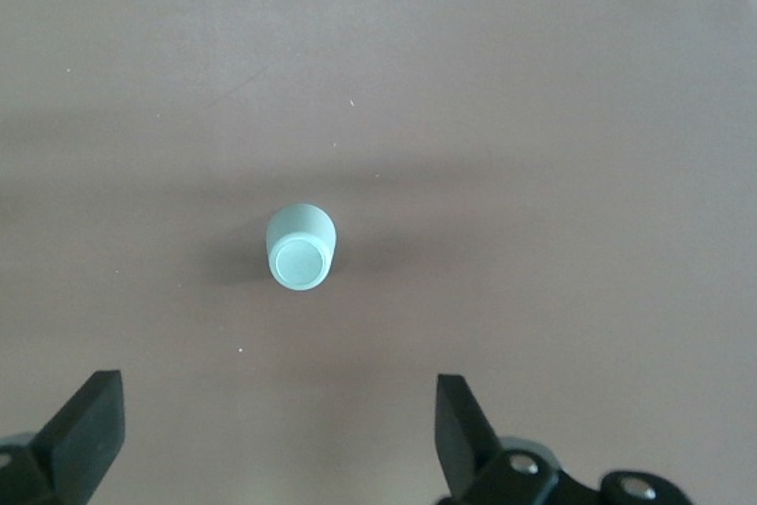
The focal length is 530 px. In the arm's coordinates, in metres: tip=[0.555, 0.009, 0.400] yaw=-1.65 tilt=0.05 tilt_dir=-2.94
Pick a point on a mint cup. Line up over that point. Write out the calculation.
Mint cup: at (301, 246)
Spot straight below the gripper: (301, 187)
Error right in the picture ≈ 0.000 m
Error up in the picture ≈ -0.042 m
Picture right, in the arm's axes = (cos(yaw), sin(yaw)) = (cos(-1.65), sin(-1.65)) = (-0.079, -0.997)
Picture up, in the arm's axes = (-sin(yaw), cos(yaw)) = (0.997, -0.079)
Move = error right × picture right + error up × picture up = 0.000 × (-0.079, -0.997) + (-0.042) × (0.997, -0.079) = (-0.042, 0.003) m
New position = tip + move = (0.555, 0.009) + (-0.042, 0.003) = (0.513, 0.012) m
Length of the move = √((-0.042)² + 0.003²) = 0.042 m
Already lined up (within 0.02 m)? 0.042 ≥ 0.02, so no
